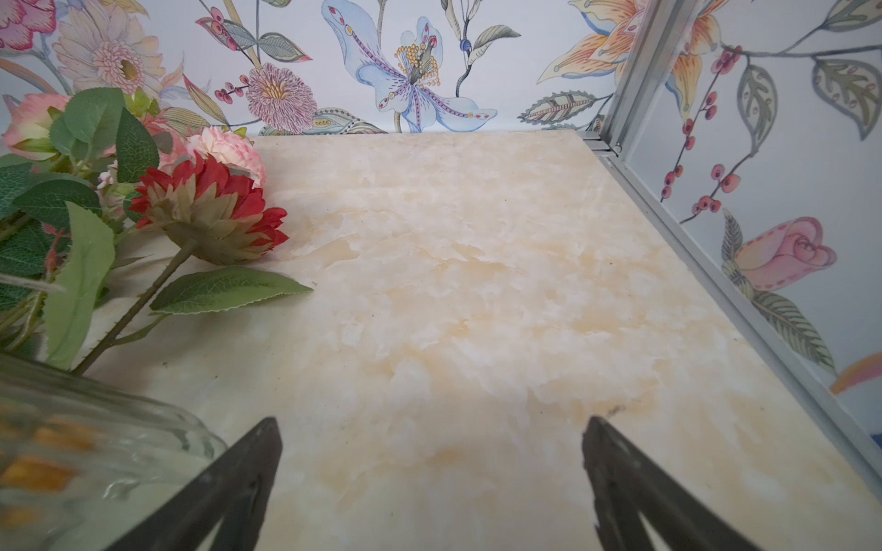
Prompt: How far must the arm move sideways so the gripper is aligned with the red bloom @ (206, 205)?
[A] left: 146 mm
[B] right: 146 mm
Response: [A] left: 146 mm

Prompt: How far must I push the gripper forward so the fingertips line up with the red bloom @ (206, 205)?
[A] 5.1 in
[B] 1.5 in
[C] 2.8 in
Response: [A] 5.1 in

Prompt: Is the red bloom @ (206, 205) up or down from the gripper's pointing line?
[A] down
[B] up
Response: [B] up

